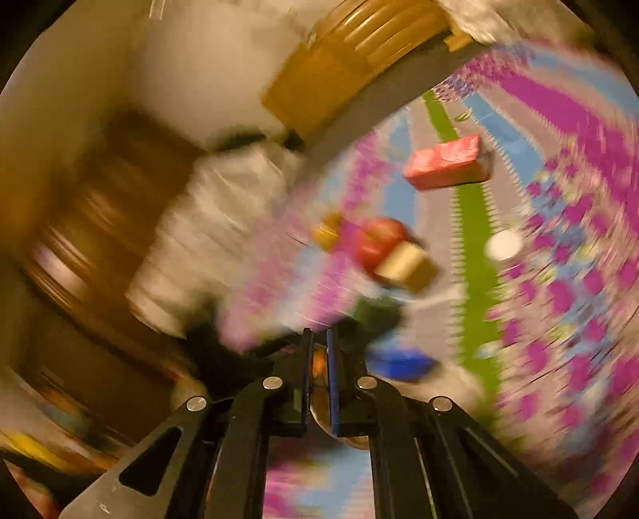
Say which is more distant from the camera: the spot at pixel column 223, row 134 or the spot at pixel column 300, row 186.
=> The spot at pixel column 223, row 134
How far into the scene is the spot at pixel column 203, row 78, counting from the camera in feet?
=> 4.5 feet
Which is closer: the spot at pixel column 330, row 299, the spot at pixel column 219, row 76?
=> The spot at pixel column 330, row 299
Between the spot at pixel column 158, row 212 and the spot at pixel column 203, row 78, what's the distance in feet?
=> 3.9 feet
